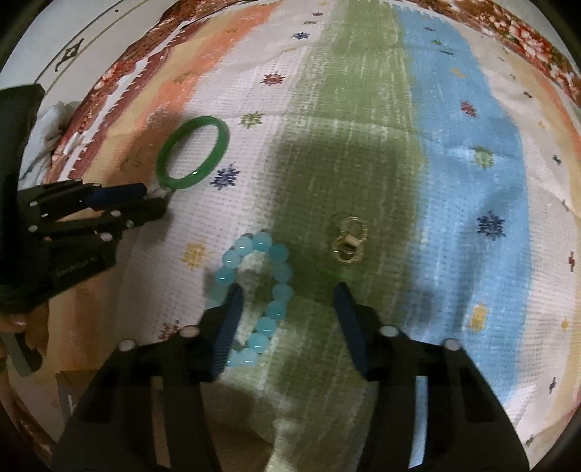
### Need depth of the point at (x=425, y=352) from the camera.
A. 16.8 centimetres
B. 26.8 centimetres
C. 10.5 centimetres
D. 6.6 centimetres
D

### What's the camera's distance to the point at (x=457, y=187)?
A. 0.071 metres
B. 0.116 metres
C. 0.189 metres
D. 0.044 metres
B

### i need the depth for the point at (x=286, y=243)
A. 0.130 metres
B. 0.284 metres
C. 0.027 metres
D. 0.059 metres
A

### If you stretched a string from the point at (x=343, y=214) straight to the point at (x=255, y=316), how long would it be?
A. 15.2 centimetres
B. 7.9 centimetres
B

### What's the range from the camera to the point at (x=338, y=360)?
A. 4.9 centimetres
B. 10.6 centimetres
B

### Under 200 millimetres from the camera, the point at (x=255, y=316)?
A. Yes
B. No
A

